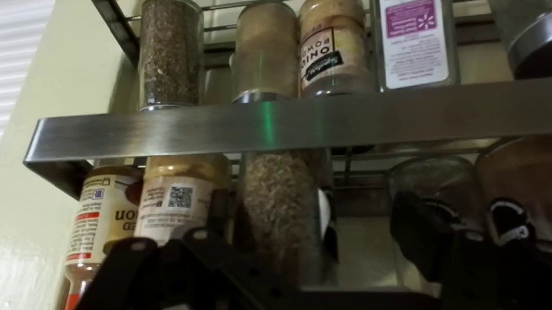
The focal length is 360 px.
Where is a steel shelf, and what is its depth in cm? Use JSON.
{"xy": [288, 130], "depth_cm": 15.0}
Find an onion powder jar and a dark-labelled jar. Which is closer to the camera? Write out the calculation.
Onion powder jar: pixel (336, 44), depth ≈ 21.4 cm
Dark-labelled jar: pixel (512, 208), depth ≈ 15.7 cm
Compare the depths: 15.7 < 21.4
Closer to the camera: dark-labelled jar
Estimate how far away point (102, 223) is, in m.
0.183
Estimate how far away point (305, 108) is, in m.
0.153
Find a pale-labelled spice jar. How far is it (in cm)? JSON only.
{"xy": [174, 203], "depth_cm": 15.7}
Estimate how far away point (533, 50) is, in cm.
16.2
